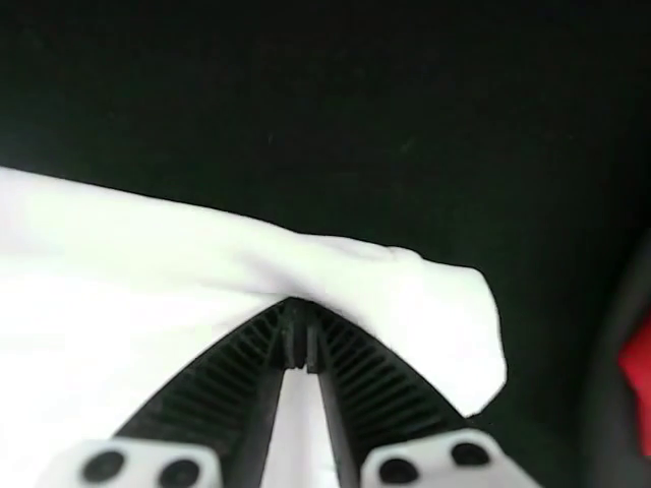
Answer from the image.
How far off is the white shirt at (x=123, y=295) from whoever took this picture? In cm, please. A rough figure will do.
13 centimetres
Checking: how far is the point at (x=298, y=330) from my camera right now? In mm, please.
123 millimetres
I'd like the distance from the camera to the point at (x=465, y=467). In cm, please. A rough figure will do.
8 centimetres
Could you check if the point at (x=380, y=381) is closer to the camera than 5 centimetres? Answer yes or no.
No
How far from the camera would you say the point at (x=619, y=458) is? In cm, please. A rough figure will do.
13 centimetres
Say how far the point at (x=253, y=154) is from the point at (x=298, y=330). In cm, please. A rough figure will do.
5 centimetres
